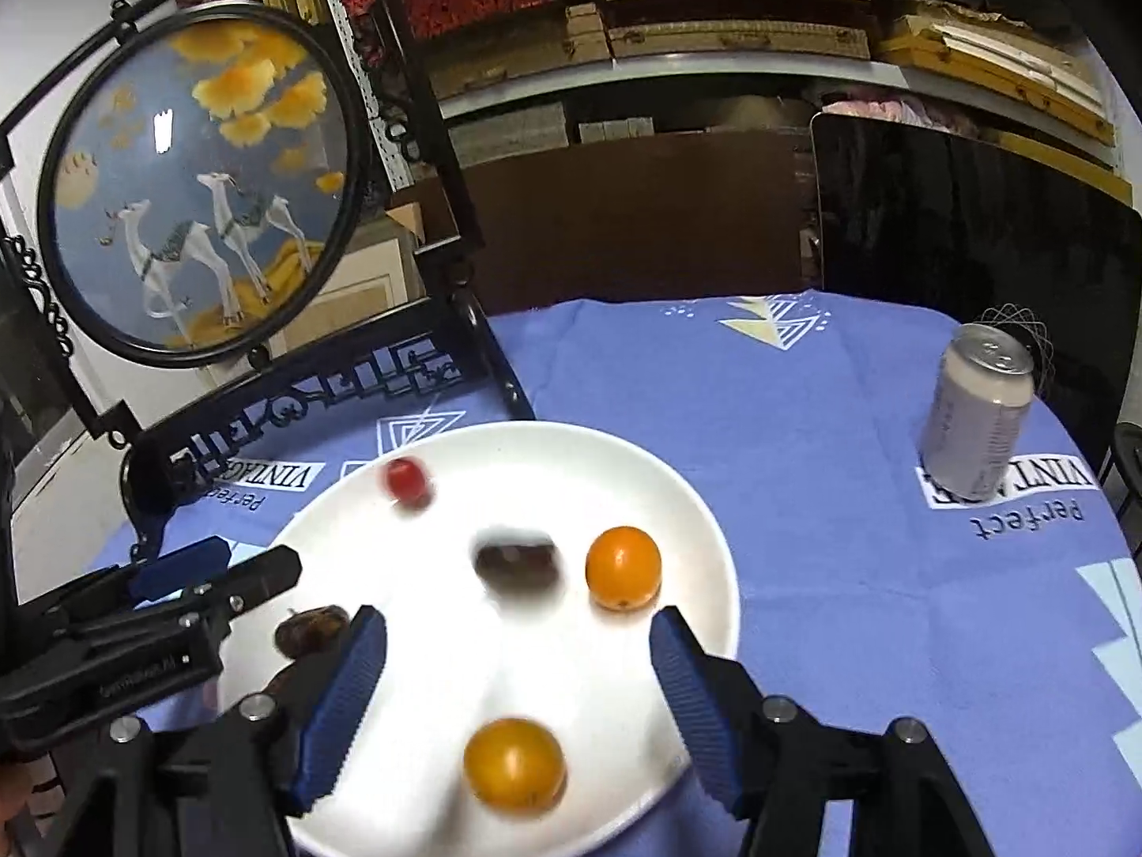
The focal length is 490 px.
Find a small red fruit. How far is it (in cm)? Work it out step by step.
Position in the image: (408, 481)
Edges: (395, 459), (419, 507)
Apparent size = √((419 − 395)² + (507 − 459)²) = 54 px
True size ≈ 3.4 cm
Distance from the camera = focal length × true size / apparent size = 490 × 3.4 / 54 = 30.9 cm
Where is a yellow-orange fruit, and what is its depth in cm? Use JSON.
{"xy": [515, 765], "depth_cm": 14.5}
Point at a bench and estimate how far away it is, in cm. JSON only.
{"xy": [871, 617], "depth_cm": 17.6}
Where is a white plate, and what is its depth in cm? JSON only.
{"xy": [436, 823], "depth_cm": 15.8}
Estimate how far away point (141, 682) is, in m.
0.10
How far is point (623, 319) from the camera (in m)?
0.44
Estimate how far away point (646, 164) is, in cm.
78.4
